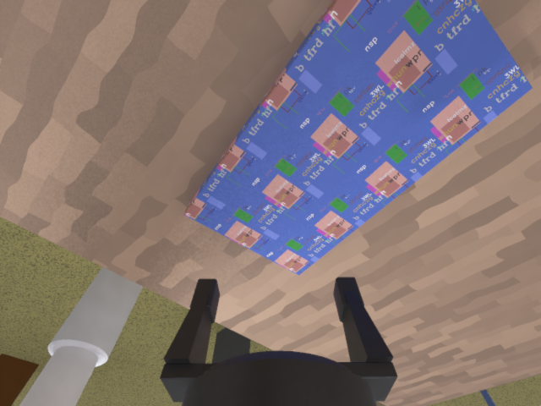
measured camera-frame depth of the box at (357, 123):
20 cm
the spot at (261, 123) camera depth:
20 cm
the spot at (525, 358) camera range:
47 cm
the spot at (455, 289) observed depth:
35 cm
